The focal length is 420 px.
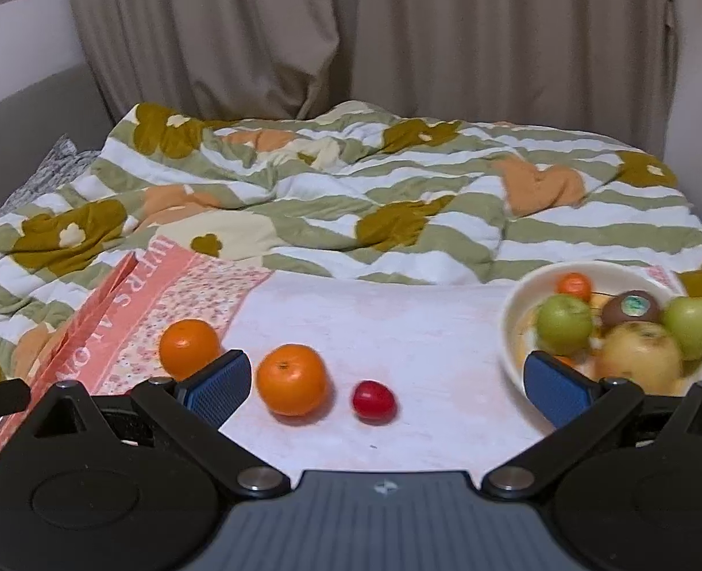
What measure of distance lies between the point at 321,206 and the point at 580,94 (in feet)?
3.313

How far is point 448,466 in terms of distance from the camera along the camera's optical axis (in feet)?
0.927

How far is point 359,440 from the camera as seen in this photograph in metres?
0.309

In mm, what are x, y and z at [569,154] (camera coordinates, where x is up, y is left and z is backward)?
(341, -574, -992)

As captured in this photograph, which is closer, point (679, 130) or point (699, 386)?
point (699, 386)

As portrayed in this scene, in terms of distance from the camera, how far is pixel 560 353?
1.043 ft

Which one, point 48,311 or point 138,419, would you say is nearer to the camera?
point 138,419

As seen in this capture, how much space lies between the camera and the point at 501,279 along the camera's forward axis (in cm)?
70.0

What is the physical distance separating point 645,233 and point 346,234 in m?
0.608

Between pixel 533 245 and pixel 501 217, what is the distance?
0.283 feet

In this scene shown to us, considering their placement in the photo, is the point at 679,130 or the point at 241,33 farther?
the point at 241,33

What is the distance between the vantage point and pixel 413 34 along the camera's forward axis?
1226 mm

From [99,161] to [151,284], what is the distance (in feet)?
2.678

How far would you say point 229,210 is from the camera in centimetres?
97.0

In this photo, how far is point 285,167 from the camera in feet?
3.330

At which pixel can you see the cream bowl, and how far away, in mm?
(516,324), 357 mm

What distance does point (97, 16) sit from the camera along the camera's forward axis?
121.2 cm

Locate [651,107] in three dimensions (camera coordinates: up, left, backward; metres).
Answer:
(0.566, -0.974, -1.057)
